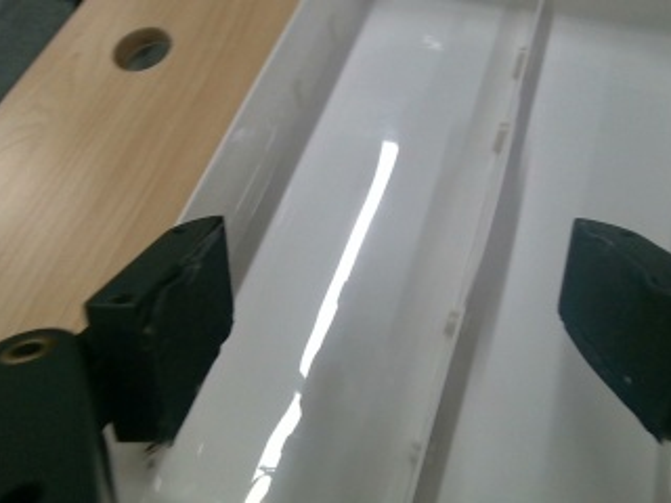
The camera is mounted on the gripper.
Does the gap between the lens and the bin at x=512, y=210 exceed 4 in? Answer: yes
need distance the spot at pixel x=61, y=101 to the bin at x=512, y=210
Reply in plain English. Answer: Taking depth into account, the spot at pixel x=61, y=101 and the bin at x=512, y=210 are 13.5 in apart.
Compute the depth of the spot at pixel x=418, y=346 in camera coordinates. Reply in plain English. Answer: The distance from the camera to the spot at pixel x=418, y=346 is 8.0 in.
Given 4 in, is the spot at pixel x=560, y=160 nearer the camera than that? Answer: no
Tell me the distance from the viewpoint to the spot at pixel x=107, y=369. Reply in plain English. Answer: The distance between the lens and the spot at pixel x=107, y=369 is 2.9 in.
